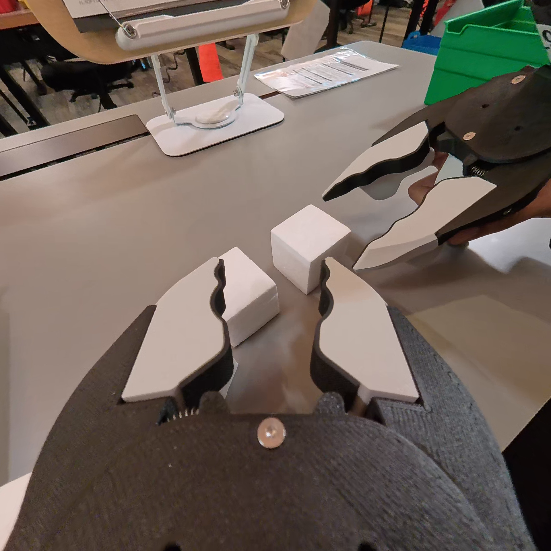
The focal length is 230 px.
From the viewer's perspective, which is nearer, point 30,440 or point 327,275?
point 327,275

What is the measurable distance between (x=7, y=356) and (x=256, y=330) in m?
0.213

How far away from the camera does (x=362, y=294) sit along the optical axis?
0.316 ft

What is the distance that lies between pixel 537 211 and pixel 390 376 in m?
0.186

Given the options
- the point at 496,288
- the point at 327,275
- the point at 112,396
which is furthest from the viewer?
the point at 496,288

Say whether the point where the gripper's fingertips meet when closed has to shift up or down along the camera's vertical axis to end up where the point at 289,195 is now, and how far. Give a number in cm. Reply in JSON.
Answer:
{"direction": "up", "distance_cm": 9.2}

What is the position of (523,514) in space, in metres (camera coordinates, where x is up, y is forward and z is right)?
(-0.157, 0.152, 0.163)

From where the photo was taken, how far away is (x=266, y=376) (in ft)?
0.576

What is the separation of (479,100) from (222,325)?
0.715 ft

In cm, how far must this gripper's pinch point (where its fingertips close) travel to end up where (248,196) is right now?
18.5

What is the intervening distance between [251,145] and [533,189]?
34.9 centimetres

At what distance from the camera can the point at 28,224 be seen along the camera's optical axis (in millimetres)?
293

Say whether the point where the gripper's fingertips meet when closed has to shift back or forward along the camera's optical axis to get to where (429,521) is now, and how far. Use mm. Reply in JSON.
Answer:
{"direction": "back", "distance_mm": 105}

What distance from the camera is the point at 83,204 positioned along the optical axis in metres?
0.311

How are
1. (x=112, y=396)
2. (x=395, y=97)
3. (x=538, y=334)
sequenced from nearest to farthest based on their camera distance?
(x=112, y=396) → (x=538, y=334) → (x=395, y=97)

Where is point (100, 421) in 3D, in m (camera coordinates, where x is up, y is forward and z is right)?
(-0.035, 0.055, -0.042)

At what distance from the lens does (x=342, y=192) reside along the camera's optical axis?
0.216 metres

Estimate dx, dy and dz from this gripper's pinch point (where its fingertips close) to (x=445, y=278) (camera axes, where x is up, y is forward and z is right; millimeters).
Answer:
(-12, 69, 158)

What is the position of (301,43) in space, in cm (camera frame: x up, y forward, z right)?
(213.1, 212.3, 24.1)

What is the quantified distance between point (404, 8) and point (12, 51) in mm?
5860

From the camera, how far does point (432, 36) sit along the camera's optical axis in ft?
7.046

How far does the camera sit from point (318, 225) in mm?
193

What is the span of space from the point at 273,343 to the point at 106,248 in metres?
0.221

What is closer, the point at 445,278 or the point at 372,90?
the point at 445,278

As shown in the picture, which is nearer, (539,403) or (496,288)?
(539,403)

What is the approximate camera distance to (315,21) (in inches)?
79.28

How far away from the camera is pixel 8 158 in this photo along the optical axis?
15.65 inches
